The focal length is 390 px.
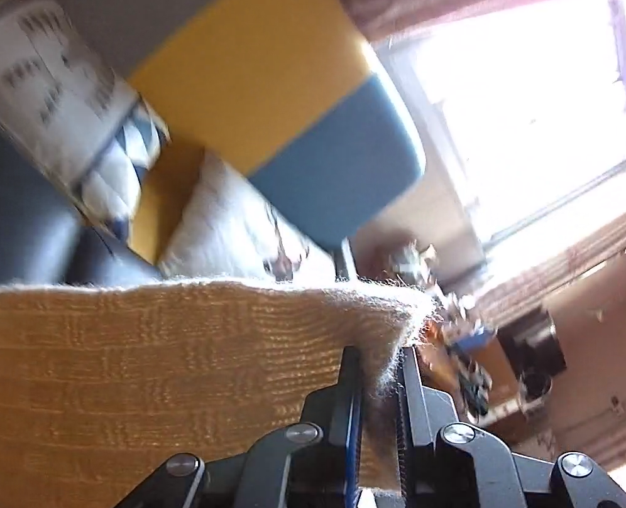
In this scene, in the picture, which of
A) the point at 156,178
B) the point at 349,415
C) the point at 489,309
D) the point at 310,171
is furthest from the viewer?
the point at 489,309

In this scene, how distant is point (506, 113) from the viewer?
1.264 metres

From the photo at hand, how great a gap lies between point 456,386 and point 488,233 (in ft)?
2.437

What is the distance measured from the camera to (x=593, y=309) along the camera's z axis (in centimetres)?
234.8

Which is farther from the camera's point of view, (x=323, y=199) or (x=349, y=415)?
(x=323, y=199)

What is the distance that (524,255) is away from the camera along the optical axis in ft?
5.250

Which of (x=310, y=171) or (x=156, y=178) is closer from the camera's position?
(x=156, y=178)

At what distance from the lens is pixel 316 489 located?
66 millimetres

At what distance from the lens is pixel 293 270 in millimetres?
886

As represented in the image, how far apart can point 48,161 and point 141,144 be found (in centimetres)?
19.9

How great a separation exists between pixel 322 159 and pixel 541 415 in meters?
2.850

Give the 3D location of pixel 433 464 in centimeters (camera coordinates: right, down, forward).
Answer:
(2.3, 4.4, 6.9)

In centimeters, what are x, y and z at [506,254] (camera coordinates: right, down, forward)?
(92.1, 0.4, 168.7)

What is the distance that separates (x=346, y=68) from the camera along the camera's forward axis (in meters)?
0.809

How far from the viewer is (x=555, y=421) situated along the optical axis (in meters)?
2.468

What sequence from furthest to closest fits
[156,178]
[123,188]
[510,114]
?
[510,114], [156,178], [123,188]

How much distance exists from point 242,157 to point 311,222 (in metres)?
0.276

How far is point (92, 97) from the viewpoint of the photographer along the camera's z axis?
0.527m

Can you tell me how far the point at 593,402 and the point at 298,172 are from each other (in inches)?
117.40

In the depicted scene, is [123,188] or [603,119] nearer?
[123,188]

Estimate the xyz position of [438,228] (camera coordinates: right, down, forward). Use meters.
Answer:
(0.525, -0.106, 1.567)

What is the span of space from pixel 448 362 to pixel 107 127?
1.561m

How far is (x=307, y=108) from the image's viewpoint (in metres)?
0.844
